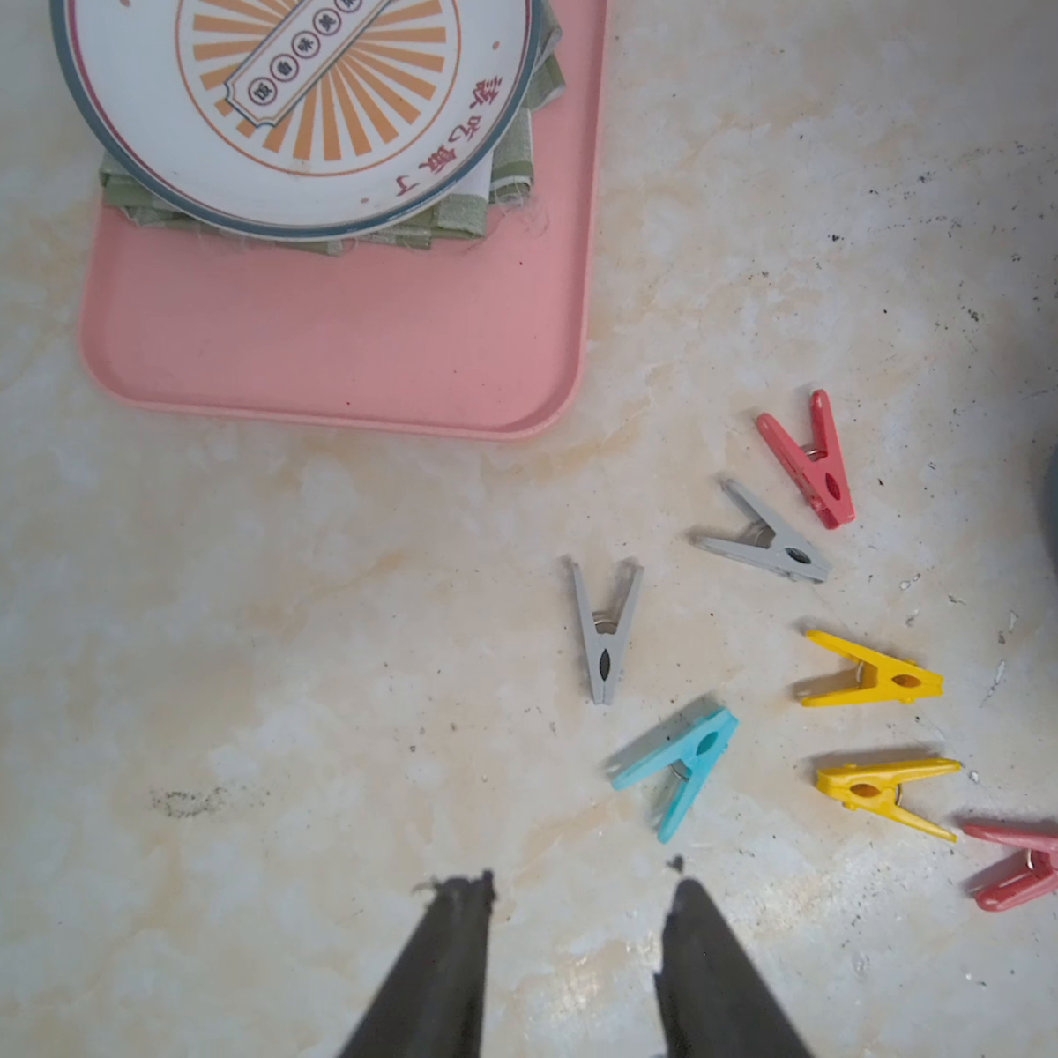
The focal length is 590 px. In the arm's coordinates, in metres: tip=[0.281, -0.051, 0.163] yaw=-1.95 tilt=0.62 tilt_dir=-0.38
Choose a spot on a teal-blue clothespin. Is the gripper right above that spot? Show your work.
Teal-blue clothespin: at (696, 751)
Spot straight below the gripper: (551, 745)
Gap right in the picture ≈ 0.057 m
Gap up in the picture ≈ 0.000 m
Picture right, in the arm's axes = (cos(yaw), sin(yaw)) = (cos(-1.95), sin(-1.95)) = (-0.370, -0.929)
Picture up, in the arm's axes = (-sin(yaw), cos(yaw)) = (0.929, -0.370)
Move = gap right * picture right + gap up * picture up = 0.057 * (-0.370, -0.929) + 0.000 * (0.929, -0.370) = (-0.021, -0.053) m
Target = tip + move = (0.281, -0.051) + (-0.021, -0.053) = (0.260, -0.104) m
Length of the move = sqrt((-0.021)^2 + (-0.053)^2) = 0.057 m
Lined up (within 0.02 m)? 0.057 >= 0.02, so no
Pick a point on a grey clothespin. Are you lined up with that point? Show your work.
Grey clothespin: at (784, 553)
Spot straight below the gripper: (551, 745)
Gap right in the picture ≈ 0.096 m
Gap up in the picture ≈ 0.074 m
Picture right, in the arm's axes = (cos(yaw), sin(yaw)) = (cos(-1.95), sin(-1.95)) = (-0.370, -0.929)
Picture up, in the arm's axes = (-sin(yaw), cos(yaw)) = (0.929, -0.370)
Move = gap right * picture right + gap up * picture up = 0.096 * (-0.370, -0.929) + 0.074 * (0.929, -0.370) = (0.033, -0.117) m
Target = tip + move = (0.281, -0.051) + (0.033, -0.117) = (0.314, -0.168) m
Length of the move = sqrt(0.033^2 + (-0.117)^2) = 0.122 m
Lined up (within 0.02 m)? 0.122 >= 0.02, so no
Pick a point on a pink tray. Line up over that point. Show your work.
Pink tray: at (372, 339)
Spot straight below the gripper: (551, 745)
Gap right in the picture ≈ -0.080 m
Gap up in the picture ≈ 0.165 m
Picture right, in the arm's axes = (cos(yaw), sin(yaw)) = (cos(-1.95), sin(-1.95)) = (-0.370, -0.929)
Picture up, in the arm's axes = (-sin(yaw), cos(yaw)) = (0.929, -0.370)
Move = gap right * picture right + gap up * picture up = -0.080 * (-0.370, -0.929) + 0.165 * (0.929, -0.370) = (0.183, 0.013) m
Target = tip + move = (0.281, -0.051) + (0.183, 0.013) = (0.464, -0.038) m
Length of the move = sqrt(0.183^2 + 0.013^2) = 0.183 m
Lined up already (within 0.02 m)? 0.183 >= 0.02, so no
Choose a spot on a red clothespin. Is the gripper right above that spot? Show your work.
Red clothespin: at (813, 465)
Spot straight below the gripper: (551, 745)
Gap right in the picture ≈ 0.110 m
Gap up in the picture ≈ 0.108 m
Picture right, in the arm's axes = (cos(yaw), sin(yaw)) = (cos(-1.95), sin(-1.95)) = (-0.370, -0.929)
Picture up, in the arm's axes = (-sin(yaw), cos(yaw)) = (0.929, -0.370)
Move = gap right * picture right + gap up * picture up = 0.110 * (-0.370, -0.929) + 0.108 * (0.929, -0.370) = (0.060, -0.142) m
Target = tip + move = (0.281, -0.051) + (0.060, -0.142) = (0.341, -0.193) m
Length of the move = sqrt(0.060^2 + (-0.142)^2) = 0.154 m
Lined up (within 0.02 m)? 0.154 >= 0.02, so no
